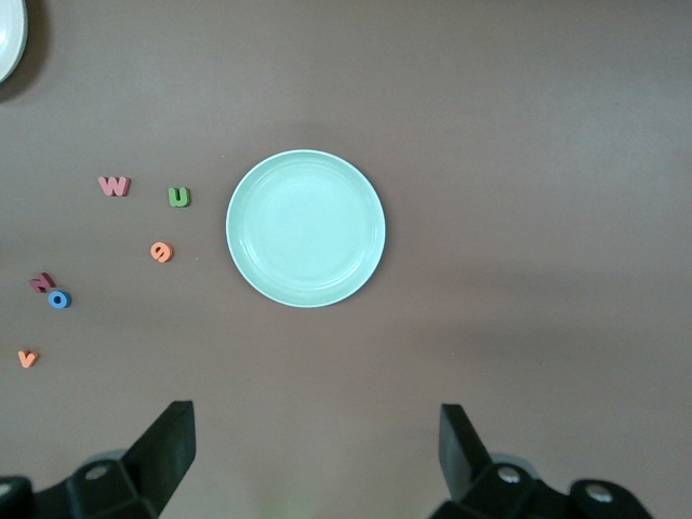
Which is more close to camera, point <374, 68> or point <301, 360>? point <374, 68>
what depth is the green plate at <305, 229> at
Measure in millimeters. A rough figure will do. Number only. 542
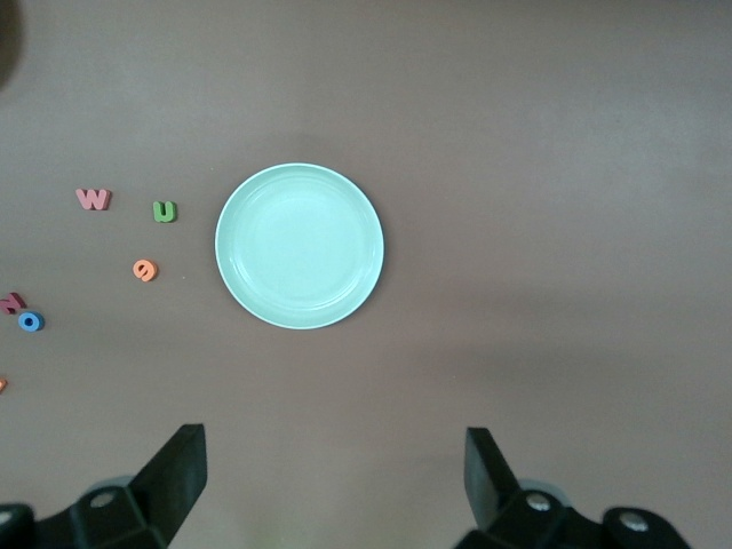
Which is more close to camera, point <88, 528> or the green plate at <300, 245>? point <88, 528>
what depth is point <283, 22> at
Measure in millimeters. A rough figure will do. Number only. 497
